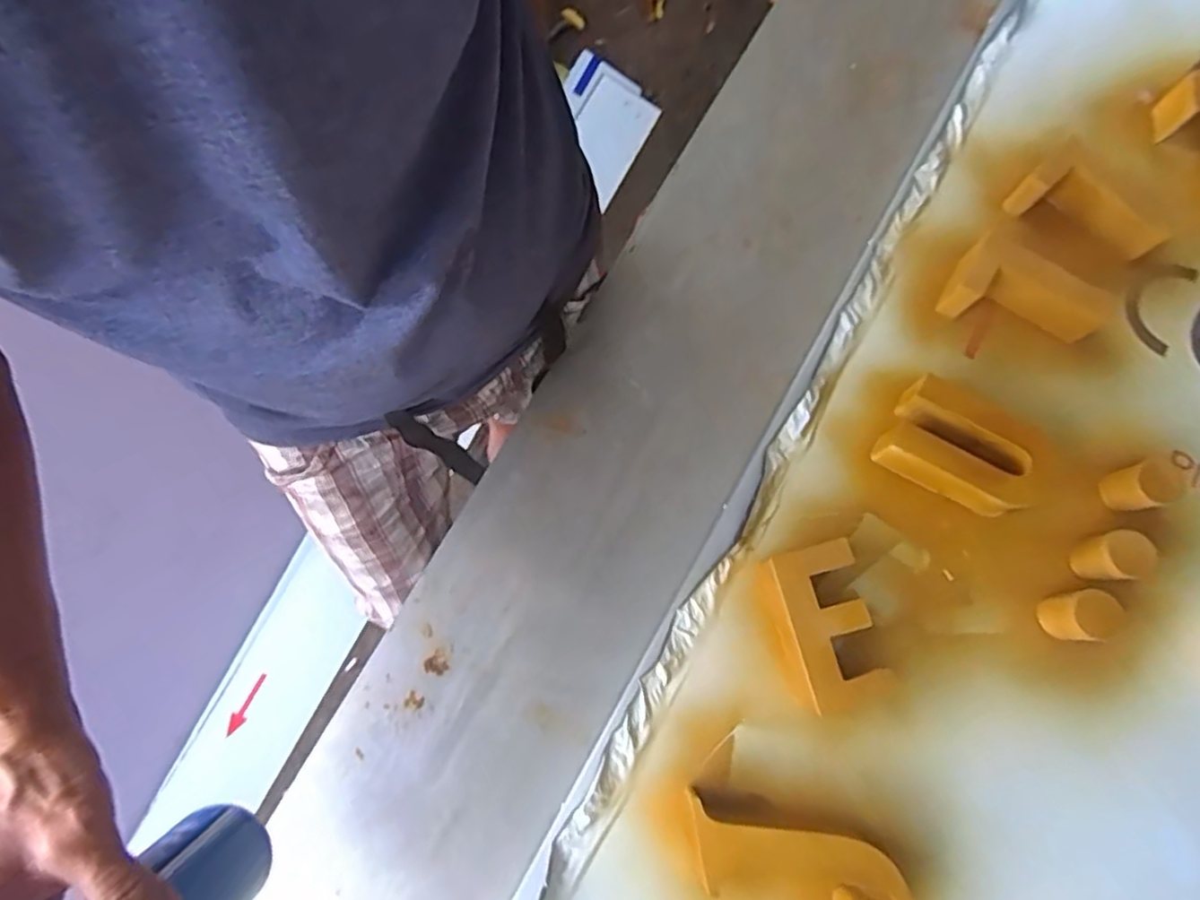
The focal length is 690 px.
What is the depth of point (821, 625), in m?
0.467
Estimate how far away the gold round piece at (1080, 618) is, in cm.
49.0
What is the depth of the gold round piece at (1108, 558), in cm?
49.8
